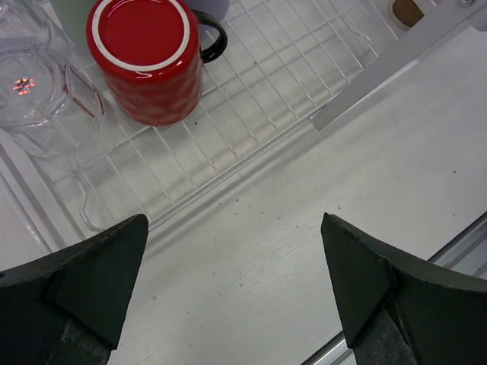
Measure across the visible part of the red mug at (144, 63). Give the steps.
True span ≈ 7.9 cm
Opposite edges: (96, 63), (202, 63)
Span in the image = 202 − 96 = 106 px
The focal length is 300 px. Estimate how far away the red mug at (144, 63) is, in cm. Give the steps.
Distance from the camera = focal length × true span ÷ span in the image = 300 × 7.9 ÷ 106 = 22.4 cm
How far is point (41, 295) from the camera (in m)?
0.070
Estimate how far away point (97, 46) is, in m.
0.208
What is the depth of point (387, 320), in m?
0.082
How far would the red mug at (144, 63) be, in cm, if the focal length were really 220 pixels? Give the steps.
Distance from the camera = focal length × true span ÷ span in the image = 220 × 7.9 ÷ 106 = 16.4 cm
